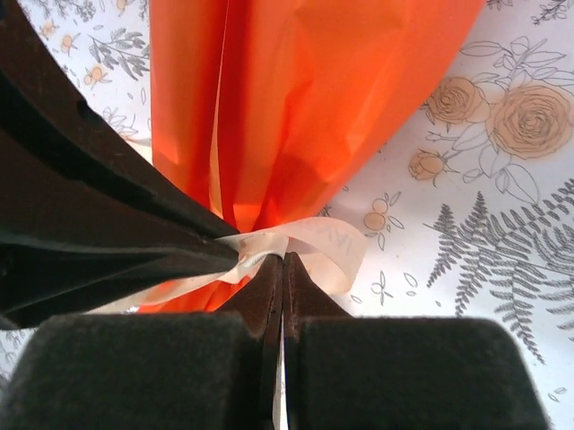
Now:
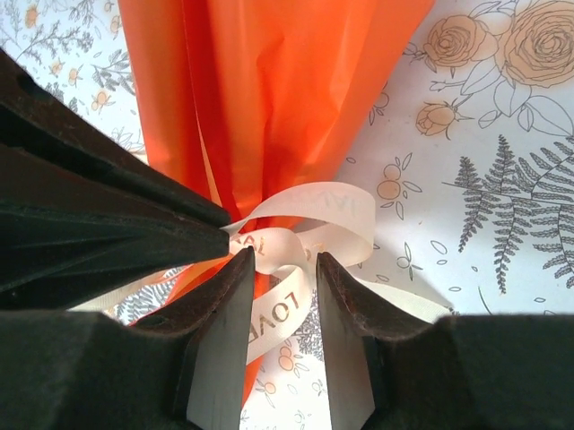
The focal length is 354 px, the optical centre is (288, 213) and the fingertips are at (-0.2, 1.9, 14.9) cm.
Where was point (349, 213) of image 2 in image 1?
[346, 250]
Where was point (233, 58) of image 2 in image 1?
[264, 91]
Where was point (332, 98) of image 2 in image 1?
[347, 144]
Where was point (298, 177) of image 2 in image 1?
[299, 203]
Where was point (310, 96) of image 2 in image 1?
[326, 136]
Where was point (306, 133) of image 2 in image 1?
[316, 166]
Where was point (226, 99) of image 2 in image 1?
[247, 124]
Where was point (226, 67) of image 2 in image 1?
[255, 97]
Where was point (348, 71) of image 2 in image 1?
[366, 125]
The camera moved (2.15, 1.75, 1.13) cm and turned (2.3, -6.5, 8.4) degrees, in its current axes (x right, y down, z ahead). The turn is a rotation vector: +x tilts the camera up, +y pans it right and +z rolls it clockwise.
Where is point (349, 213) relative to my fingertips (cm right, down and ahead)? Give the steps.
Same point in image 1: (346, 250)
Lens distortion: small
With the camera's turn undone = (346, 250) rotated by (-2.3, 6.5, -8.4) degrees = (394, 253)
Disparity in x = 394 − 349 = 45 px
Pixels from centre = 394 − 288 = 106 px
Depth = (focal length × move right − pixels from centre × move ahead) ÷ disparity = (354 × 2.15 − 106 × 1.13) ÷ 45 = (761.1 − 119.78) ÷ 45 = 641.32 ÷ 45 = 14.3 cm
Right of the camera = (x − centre x) × depth ÷ focal length = (349 − 288) × 14.3 ÷ 354 = 2.5 cm
Down from the camera = (y − centre y) × depth ÷ focal length = (213 − 213) × 14.3 ÷ 354 = 0.0 cm
From the fingertips = (right, down, depth) − fingertips = (2.5, 0.0, 14.3) − (-0.2, 1.9, 14.9) = (2.7, -1.9, -0.6) cm
Is that point where the fingertips would close? maybe
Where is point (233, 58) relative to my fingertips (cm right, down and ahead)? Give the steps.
Same point in image 1: (264, 91)
Lens distortion: small
With the camera's turn undone = (264, 91) rotated by (-2.3, 6.5, -8.4) degrees = (288, 109)
Disparity in x = 288 − 233 = 55 px
Pixels from centre = 288 − 288 = 0 px
Depth = (focal length × move right − pixels from centre × move ahead) ÷ disparity = (354 × 2.15 − 0 × 1.13) ÷ 55 = (761.1 − 0) ÷ 55 = 761.1 ÷ 55 = 13.8 cm
Right of the camera = (x − centre x) × depth ÷ focal length = (233 − 288) × 13.8 ÷ 354 = -2.1 cm
Down from the camera = (y − centre y) × depth ÷ focal length = (58 − 213) × 13.8 ÷ 354 = -6.0 cm
From the fingertips = (right, down, depth) − fingertips = (-2.1, -6.0, 13.8) − (-0.2, 1.9, 14.9) = (-1.9, -7.9, -1.1) cm
Is that point where the fingertips would close? no
